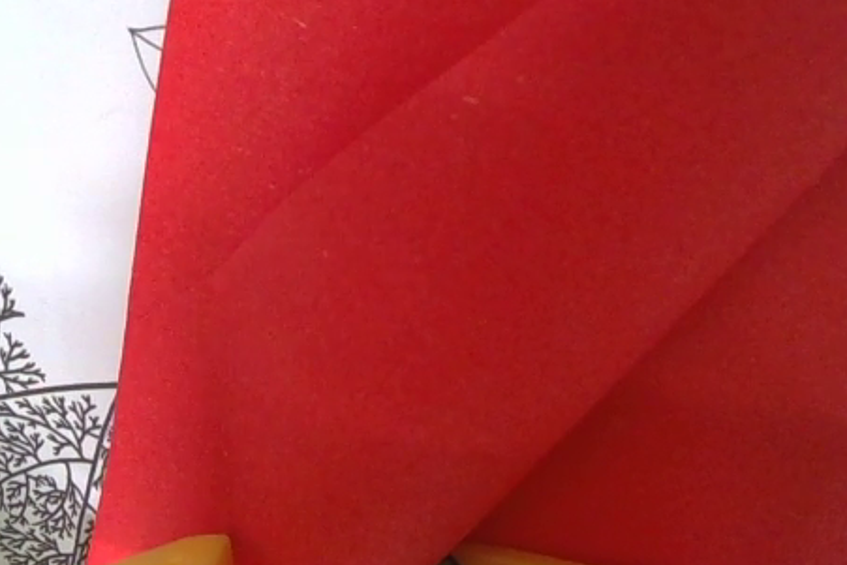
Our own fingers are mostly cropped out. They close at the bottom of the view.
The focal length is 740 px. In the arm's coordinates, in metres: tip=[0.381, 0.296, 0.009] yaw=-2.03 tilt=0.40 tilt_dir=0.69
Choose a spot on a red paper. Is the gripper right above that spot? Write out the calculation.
Red paper: pixel (498, 89)
Spot straight below the gripper: (343, 564)
Error right in the picture: about 0.018 m
Error up in the picture: about 0.059 m
Picture right, in the arm's axes = (cos(yaw), sin(yaw)) = (cos(-2.03), sin(-2.03)) = (-0.443, -0.896)
Picture up, in the arm's axes = (-sin(yaw), cos(yaw)) = (0.896, -0.443)
Move = error right * picture right + error up * picture up = 0.018 * (-0.443, -0.896) + 0.059 * (0.896, -0.443) = (0.045, -0.042) m
Goal = tip + move = (0.381, 0.296) + (0.045, -0.042) = (0.426, 0.254) m
Length of the move = sqrt(0.045^2 + (-0.042)^2) = 0.062 m
Lined up (within 0.02 m)? 0.062 >= 0.02, so no
